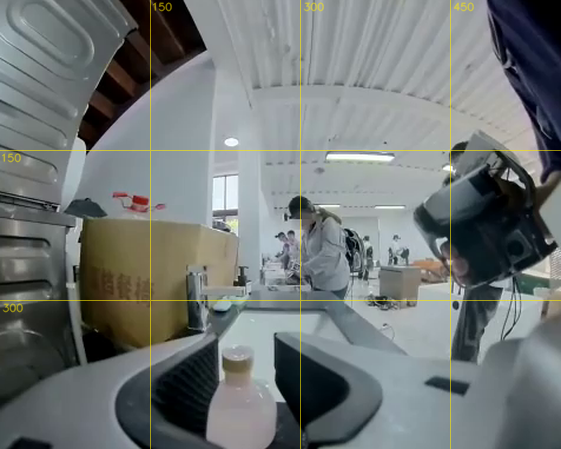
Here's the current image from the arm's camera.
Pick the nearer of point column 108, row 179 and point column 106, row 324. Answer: point column 106, row 324
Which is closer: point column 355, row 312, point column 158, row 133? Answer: point column 355, row 312
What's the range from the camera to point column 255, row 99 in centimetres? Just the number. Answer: 189.2
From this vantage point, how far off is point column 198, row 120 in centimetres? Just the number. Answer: 117.7
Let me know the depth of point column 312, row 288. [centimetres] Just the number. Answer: 138.2
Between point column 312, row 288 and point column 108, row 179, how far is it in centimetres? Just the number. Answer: 199.7
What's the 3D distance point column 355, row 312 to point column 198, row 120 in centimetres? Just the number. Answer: 152.2
